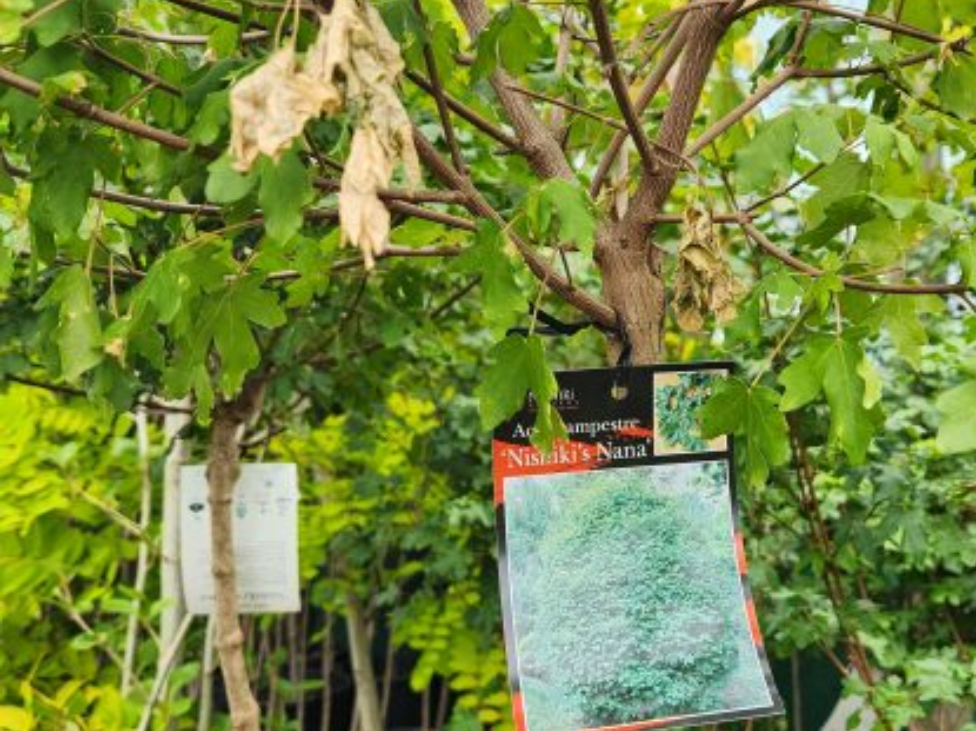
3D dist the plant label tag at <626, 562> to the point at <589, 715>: 8.8 centimetres
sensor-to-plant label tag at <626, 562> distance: 83.4 centimetres
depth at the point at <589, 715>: 81.0 centimetres
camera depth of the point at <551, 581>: 82.0 centimetres
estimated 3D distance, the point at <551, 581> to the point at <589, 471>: 6.7 centimetres
